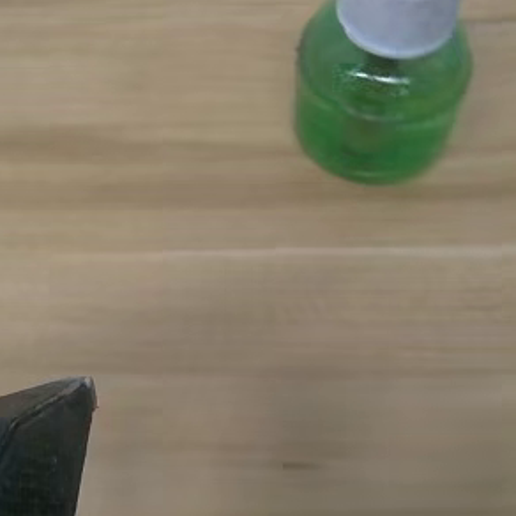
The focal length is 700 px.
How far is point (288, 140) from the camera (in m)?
0.191
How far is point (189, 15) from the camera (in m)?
0.208
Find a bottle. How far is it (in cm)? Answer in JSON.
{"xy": [384, 64], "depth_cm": 15.3}
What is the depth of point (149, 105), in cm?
19.0
